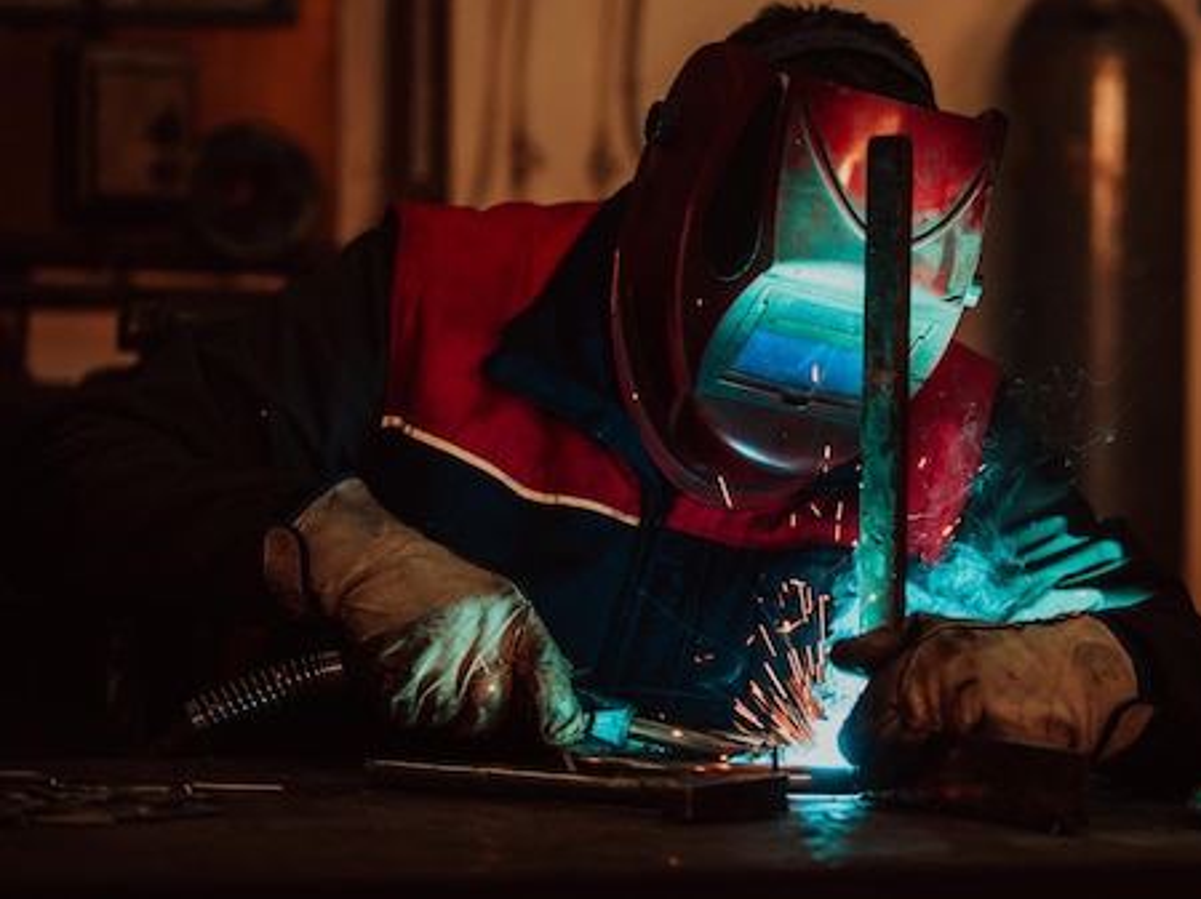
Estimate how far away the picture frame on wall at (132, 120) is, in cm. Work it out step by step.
Endpoints: (123, 44), (123, 215)
Physical size ≈ 31.6 cm
Apparent size = 215 - 44 = 171 px
Focal length ≈ 2190 px
Depth = focal length × physical size / apparent size = 2190 × 31.6 / 171 = 404.7 cm
